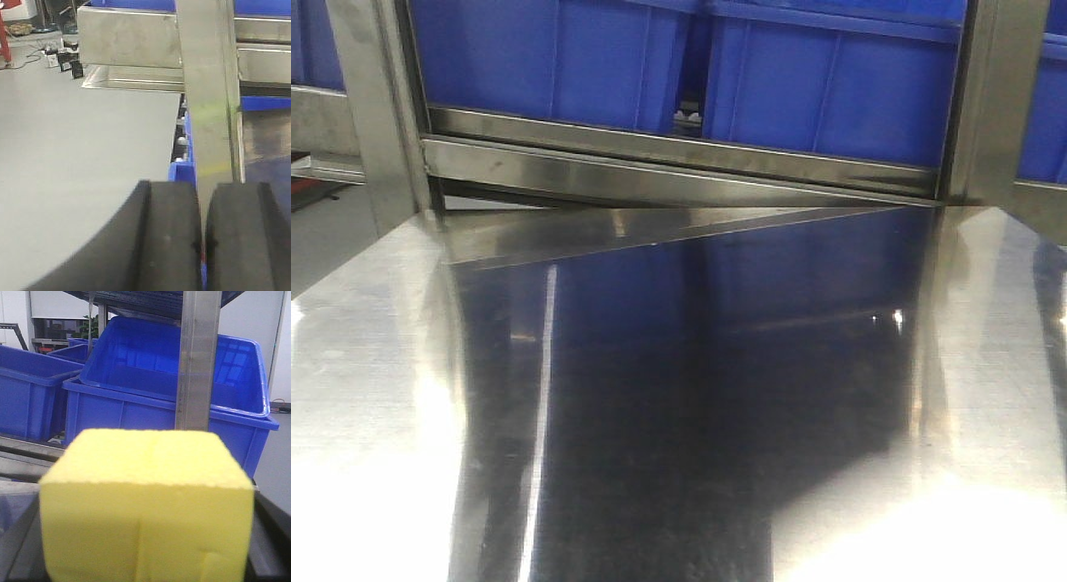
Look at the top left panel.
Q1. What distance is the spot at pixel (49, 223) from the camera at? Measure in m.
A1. about 1.797 meters

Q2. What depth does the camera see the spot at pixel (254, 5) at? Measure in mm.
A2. about 610 millimeters

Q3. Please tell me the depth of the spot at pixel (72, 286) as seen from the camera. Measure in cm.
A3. about 7.8 centimeters

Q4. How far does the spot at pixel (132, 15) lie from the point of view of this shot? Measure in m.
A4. about 0.595 meters

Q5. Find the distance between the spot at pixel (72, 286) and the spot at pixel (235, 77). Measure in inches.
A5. about 20.2 inches

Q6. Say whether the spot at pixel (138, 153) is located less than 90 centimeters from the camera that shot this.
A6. no

